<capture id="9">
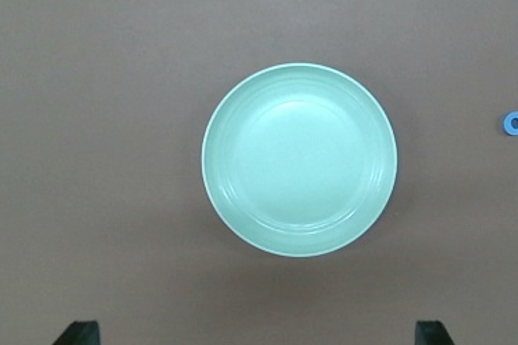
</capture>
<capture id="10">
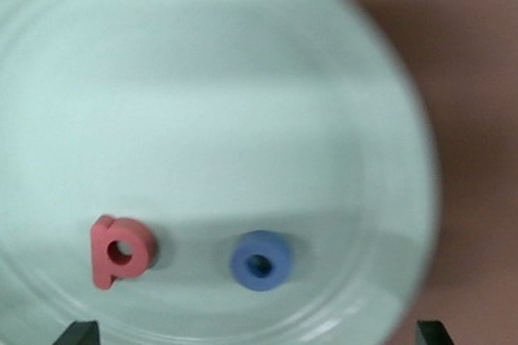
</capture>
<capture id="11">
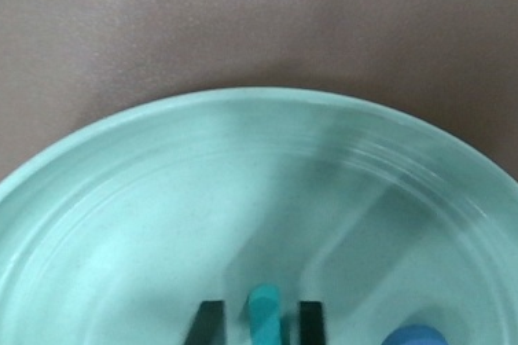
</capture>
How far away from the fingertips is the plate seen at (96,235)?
5.7 cm
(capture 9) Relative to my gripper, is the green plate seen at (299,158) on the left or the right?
right
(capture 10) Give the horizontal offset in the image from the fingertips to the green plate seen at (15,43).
left 9.0 cm
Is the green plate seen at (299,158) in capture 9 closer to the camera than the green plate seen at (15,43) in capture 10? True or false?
false
